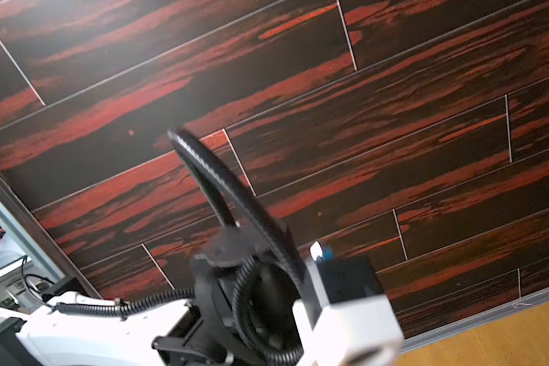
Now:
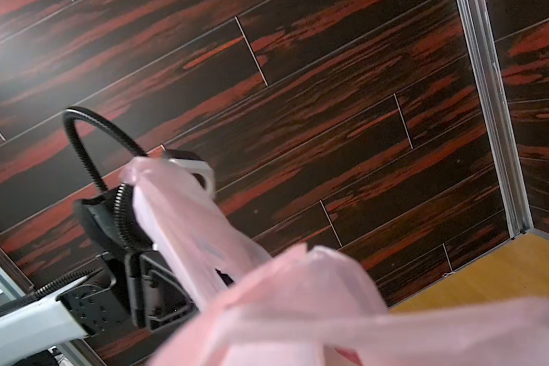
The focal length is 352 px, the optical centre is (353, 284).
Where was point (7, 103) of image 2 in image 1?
[47, 61]
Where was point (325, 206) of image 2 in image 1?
[398, 215]
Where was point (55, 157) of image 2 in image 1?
[101, 131]
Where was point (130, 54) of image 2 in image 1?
[196, 13]
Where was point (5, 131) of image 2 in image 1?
[45, 94]
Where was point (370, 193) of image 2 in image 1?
[451, 208]
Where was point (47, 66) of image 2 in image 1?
[96, 18]
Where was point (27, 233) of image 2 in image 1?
[68, 211]
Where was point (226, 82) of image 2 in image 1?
[308, 61]
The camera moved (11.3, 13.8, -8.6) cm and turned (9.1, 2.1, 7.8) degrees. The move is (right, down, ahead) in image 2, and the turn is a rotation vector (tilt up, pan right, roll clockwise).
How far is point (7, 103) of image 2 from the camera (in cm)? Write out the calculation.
Match in image 1: (47, 61)
Lens distortion: small, but non-square pixels can throw off triangulation
Depth: about 60.4 cm
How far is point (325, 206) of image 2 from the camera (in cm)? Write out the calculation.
Match in image 1: (398, 215)
Lens distortion: small
With the camera's turn undone = (398, 215) rotated by (-9.1, -2.1, -7.8) degrees = (378, 267)
Shift in y = 267 - 206 = 61 px
Pixels from centre = 267 - 284 = -17 px
Depth = (focal length * move down - pixels from centre * move ahead) / shift = (352 * 13.8 - (-17) * (-8.6)) / 61 = (4857.6 - 146.2) / 61 = 4711.4 / 61 = 77.2 cm
